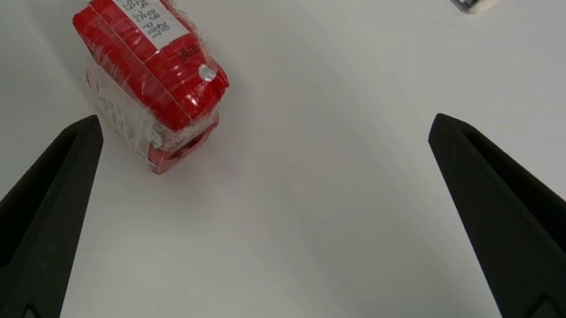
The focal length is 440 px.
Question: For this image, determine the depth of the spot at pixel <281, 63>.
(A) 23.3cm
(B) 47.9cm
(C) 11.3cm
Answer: (A) 23.3cm

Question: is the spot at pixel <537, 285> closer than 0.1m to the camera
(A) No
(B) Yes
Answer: (B) Yes

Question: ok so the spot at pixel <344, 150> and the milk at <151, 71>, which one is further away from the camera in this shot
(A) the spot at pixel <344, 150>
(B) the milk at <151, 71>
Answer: (A) the spot at pixel <344, 150>

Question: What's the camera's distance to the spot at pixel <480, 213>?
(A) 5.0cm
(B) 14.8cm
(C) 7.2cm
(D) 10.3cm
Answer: (D) 10.3cm

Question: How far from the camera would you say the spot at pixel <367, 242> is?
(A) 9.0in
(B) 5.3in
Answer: (A) 9.0in

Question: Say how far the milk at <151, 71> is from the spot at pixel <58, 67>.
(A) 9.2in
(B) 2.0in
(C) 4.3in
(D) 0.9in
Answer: (C) 4.3in

